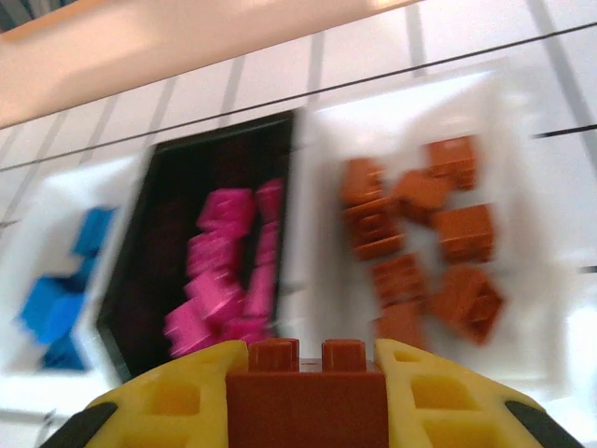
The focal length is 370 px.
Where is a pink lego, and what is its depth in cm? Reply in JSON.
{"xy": [229, 209], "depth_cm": 29.1}
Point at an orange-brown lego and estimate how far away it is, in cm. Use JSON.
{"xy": [289, 401], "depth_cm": 6.1}
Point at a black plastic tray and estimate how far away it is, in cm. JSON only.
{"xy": [245, 154], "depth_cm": 26.1}
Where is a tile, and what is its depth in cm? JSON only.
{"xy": [461, 27], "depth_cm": 33.2}
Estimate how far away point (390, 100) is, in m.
0.217
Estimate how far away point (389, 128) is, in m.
0.232
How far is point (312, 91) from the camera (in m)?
0.362
